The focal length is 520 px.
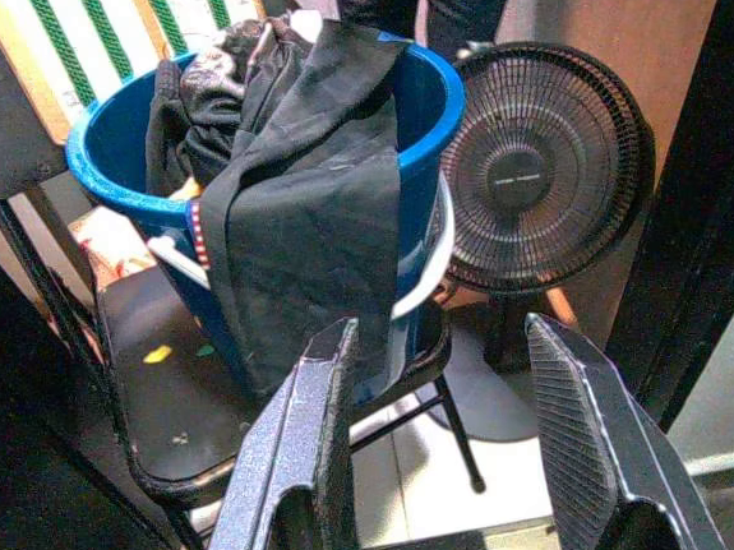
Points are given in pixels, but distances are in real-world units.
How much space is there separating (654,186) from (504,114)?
0.700 ft

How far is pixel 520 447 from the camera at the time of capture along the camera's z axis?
0.882 m

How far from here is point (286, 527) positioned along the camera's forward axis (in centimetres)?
7.1

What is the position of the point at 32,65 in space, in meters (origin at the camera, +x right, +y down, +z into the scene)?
(-0.323, -0.202, 0.509)

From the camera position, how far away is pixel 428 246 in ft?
1.544

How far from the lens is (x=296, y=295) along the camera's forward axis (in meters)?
0.367

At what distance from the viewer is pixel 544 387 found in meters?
0.099

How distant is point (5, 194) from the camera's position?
593mm

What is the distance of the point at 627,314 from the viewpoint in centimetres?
69.6

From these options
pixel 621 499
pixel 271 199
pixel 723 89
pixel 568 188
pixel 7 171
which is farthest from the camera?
pixel 568 188

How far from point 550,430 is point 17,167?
0.664m

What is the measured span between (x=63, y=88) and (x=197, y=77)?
0.154 meters

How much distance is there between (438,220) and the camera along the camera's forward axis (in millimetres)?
499

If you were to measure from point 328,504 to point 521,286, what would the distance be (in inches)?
27.68

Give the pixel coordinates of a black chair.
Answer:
(156,400)

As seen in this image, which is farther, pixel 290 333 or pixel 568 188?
pixel 568 188

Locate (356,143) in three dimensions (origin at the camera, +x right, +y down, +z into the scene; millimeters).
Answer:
(-8, -106, 421)

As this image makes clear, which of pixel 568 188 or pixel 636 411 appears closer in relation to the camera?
pixel 636 411
